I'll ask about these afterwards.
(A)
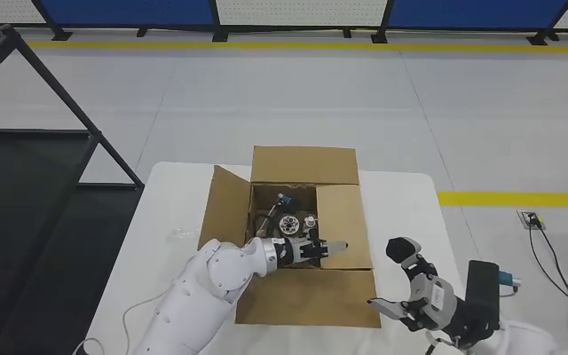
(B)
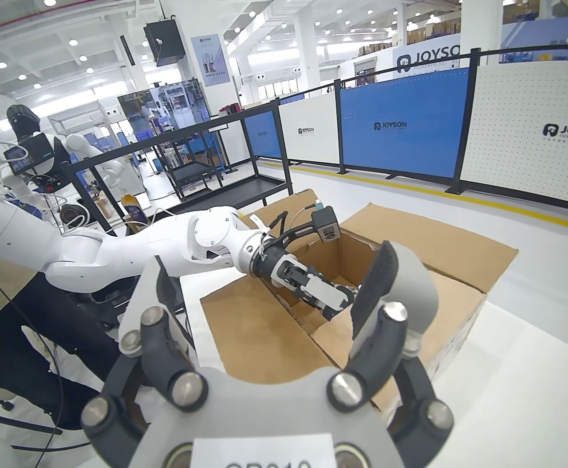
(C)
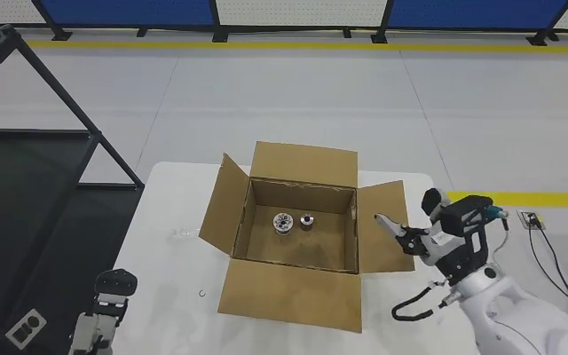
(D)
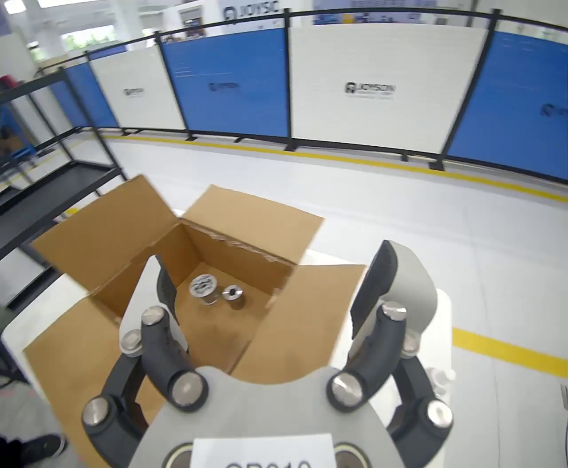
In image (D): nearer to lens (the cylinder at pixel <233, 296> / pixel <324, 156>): the cylinder at pixel <233, 296>
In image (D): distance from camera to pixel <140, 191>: 43 centimetres
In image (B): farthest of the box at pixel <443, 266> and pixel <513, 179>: pixel <513, 179>
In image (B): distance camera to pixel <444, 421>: 6 centimetres
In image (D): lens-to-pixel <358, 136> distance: 216 centimetres
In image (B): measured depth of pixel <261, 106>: 86 centimetres
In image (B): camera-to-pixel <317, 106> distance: 297 centimetres
